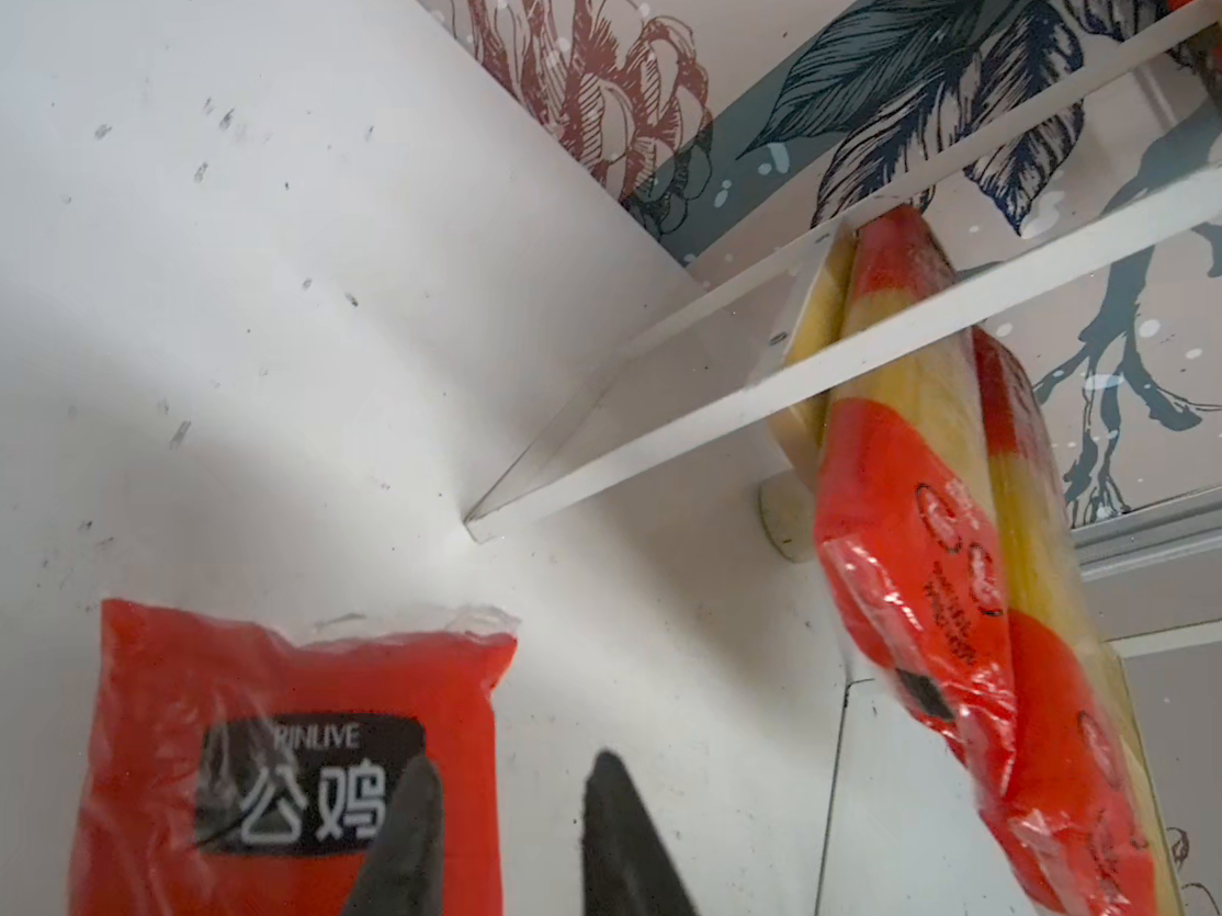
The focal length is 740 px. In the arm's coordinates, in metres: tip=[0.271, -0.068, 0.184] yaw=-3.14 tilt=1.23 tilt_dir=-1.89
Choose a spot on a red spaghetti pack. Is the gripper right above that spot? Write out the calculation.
Red spaghetti pack: at (256, 738)
Where the gripper would land: (263, 839)
Gap right in the picture ≈ -0.004 m
Gap up in the picture ≈ 0.015 m
Picture right, in the arm's axes = (cos(yaw), sin(yaw)) = (cos(-3.14), sin(-3.14)) = (-1.000, -0.002)
Picture up, in the arm's axes = (-sin(yaw), cos(yaw)) = (0.002, -1.000)
Move = gap right × picture right + gap up × picture up = -0.004 × (-1.000, -0.002) + 0.015 × (0.002, -1.000) = (0.004, -0.015) m
Goal = tip + move = (0.271, -0.068) + (0.004, -0.015) = (0.275, -0.083) m
Length of the move = √(0.004² + (-0.015)²) = 0.016 m
Lined up (within 0.02 m)? 0.016 < 0.02, so yes
